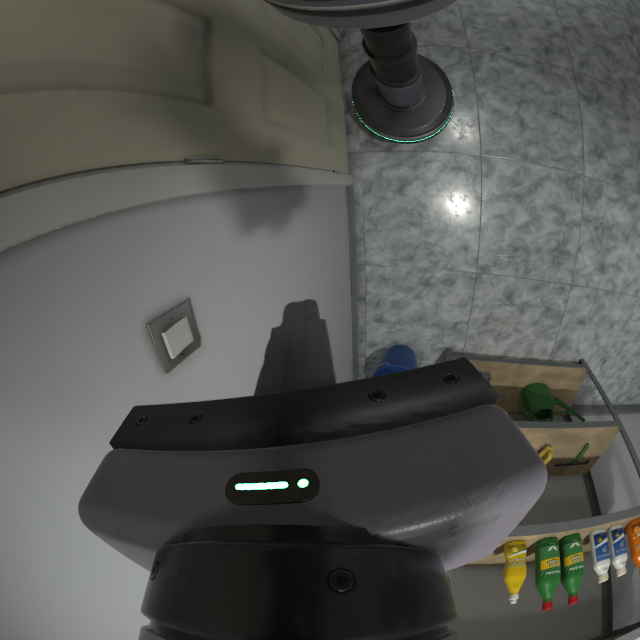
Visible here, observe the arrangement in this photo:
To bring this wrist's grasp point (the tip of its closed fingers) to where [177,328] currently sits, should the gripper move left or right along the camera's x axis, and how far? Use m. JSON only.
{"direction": "left", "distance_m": 0.201}

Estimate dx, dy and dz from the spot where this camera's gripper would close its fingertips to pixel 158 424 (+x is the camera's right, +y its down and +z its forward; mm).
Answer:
(-37, 33, -118)

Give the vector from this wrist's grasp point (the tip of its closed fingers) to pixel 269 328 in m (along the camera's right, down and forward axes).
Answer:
(-0.113, 0.023, 0.488)

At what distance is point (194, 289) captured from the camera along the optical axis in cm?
42.1

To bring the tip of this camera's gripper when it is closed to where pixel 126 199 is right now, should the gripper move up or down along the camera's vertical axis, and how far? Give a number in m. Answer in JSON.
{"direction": "up", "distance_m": 0.147}

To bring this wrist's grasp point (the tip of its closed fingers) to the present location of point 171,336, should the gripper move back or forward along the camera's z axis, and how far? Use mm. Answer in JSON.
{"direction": "forward", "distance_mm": 175}

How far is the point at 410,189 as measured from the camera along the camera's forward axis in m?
1.20

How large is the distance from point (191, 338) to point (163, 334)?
62 millimetres

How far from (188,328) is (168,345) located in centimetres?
5.1

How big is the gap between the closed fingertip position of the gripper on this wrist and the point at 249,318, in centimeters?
42.5

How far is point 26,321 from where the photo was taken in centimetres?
16.8

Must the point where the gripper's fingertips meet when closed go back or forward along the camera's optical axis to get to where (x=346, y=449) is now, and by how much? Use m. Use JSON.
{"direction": "back", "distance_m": 0.133}

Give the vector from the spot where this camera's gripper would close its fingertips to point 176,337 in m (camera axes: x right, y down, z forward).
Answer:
(-0.202, 0.028, 0.186)

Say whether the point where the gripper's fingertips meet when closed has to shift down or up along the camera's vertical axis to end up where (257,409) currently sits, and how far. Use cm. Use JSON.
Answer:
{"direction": "down", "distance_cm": 2.6}

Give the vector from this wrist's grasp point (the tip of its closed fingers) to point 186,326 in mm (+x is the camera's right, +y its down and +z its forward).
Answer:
(-195, 12, 208)

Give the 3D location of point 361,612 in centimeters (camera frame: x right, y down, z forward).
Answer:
(0.5, 3.6, 2.0)

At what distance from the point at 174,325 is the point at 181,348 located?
3.9 centimetres

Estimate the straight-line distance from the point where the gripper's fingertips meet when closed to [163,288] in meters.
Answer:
0.28

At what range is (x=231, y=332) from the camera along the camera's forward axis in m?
0.53

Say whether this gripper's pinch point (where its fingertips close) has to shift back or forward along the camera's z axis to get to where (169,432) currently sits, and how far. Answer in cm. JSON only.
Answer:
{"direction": "back", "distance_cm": 12.1}
